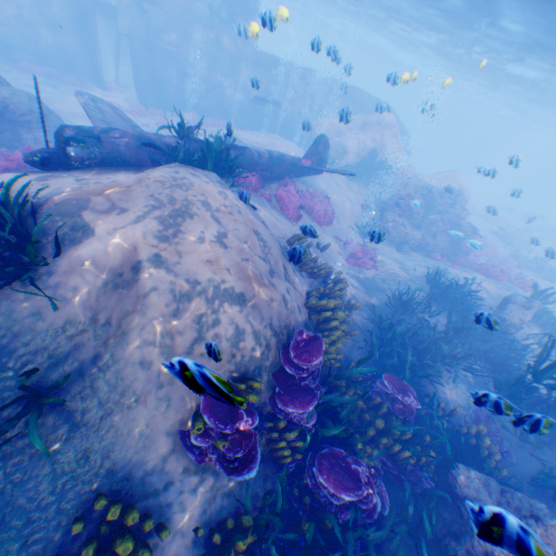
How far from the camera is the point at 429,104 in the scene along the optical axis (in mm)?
10479

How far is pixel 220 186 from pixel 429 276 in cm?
1213

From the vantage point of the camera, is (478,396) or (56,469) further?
(478,396)

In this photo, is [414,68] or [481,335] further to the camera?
[414,68]

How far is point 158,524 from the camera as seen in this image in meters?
4.12

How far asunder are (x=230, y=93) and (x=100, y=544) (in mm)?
27897

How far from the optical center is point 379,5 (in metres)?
24.5

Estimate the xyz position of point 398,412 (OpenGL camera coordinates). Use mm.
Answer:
(2997, -3322, -7155)

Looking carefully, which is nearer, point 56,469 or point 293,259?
point 56,469

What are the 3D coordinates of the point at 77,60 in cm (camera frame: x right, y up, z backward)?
(-1479, 1601, -2122)

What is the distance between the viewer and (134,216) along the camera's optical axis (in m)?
4.92

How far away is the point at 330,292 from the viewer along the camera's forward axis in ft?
29.3

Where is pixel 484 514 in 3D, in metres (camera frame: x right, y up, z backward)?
(1.50, -1.72, -2.09)

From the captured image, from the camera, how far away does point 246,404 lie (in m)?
4.62

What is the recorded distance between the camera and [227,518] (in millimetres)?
4459

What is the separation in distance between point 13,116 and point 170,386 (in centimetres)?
1365

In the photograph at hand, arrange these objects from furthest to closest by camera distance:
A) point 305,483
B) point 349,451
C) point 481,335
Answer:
point 481,335
point 349,451
point 305,483

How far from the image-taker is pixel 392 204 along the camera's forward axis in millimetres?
17494

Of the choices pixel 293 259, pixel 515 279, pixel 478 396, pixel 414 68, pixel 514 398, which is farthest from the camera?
pixel 414 68

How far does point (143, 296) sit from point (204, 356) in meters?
1.38

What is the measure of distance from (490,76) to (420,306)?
117 feet

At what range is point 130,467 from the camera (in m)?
4.23

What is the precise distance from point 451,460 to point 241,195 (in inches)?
350
